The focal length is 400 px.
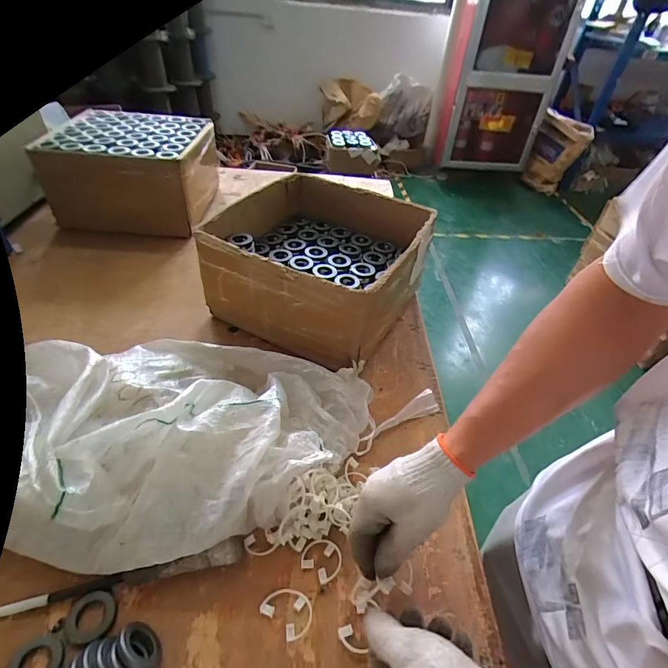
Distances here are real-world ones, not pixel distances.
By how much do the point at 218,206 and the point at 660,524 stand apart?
110.2 centimetres

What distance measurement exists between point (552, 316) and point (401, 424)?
11.41 inches

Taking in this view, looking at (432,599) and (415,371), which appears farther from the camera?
(415,371)

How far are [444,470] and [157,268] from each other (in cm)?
72.2

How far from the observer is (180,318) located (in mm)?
738

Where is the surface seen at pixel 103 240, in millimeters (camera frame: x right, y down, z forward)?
(-531, -216, 924)

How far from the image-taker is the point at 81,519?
391mm

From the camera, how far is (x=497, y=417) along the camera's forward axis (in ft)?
1.196

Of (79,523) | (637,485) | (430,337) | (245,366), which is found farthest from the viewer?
(430,337)

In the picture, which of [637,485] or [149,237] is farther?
[149,237]

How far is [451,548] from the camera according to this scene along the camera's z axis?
466 mm

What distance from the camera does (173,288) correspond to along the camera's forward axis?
2.648 feet

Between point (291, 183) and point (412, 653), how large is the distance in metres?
0.760

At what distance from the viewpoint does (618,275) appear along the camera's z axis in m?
0.319

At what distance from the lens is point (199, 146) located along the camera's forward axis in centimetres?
98.7

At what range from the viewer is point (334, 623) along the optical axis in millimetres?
405

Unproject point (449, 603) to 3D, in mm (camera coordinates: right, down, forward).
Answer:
(122, 286, 422)

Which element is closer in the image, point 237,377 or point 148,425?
point 148,425

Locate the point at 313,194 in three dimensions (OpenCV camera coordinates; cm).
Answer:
(-4.1, -28.0, 80.5)

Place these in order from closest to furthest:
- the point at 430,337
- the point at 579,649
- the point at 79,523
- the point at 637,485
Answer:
the point at 637,485 < the point at 579,649 < the point at 79,523 < the point at 430,337

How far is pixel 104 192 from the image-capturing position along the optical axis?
870 mm

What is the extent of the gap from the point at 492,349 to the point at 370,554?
1593 mm

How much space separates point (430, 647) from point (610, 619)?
0.135 m
